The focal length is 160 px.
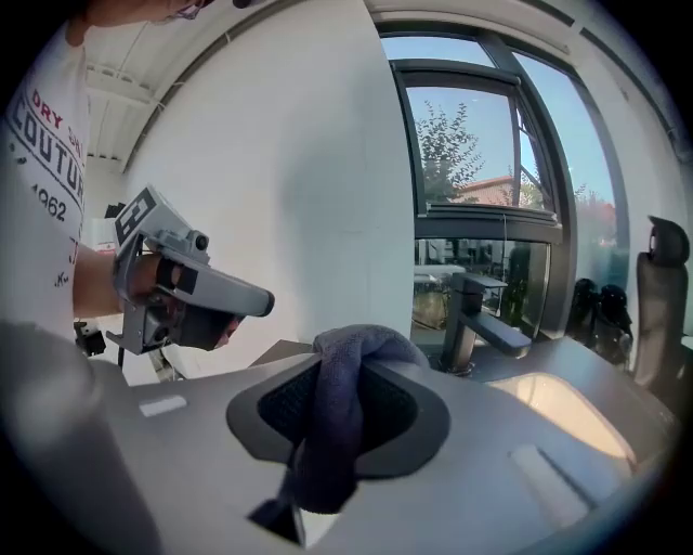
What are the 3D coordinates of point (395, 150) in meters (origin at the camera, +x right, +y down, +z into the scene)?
(0.117, -0.271, 0.300)

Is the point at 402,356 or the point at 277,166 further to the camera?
the point at 277,166

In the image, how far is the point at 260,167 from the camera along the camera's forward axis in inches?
16.21

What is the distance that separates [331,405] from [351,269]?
301 mm

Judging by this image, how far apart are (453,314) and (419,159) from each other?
586 millimetres

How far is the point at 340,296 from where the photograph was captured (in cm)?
38.6

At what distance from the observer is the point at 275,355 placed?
35.0 centimetres

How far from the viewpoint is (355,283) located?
14.57 inches

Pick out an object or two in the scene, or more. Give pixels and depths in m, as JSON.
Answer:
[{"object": "faucet", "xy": [476, 317], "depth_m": 0.213}]

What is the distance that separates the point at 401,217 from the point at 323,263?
0.204 meters

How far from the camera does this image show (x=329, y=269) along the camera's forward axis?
0.385 metres

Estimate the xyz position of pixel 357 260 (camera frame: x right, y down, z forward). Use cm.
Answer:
(3.4, -2.9, 36.1)

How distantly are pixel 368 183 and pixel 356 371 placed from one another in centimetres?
35.4

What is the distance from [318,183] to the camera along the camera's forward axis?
365 mm

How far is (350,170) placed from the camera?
13.31 inches

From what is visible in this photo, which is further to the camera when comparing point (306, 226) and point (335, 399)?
point (306, 226)

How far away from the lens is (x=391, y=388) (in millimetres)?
69

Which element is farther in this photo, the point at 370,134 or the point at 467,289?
the point at 370,134
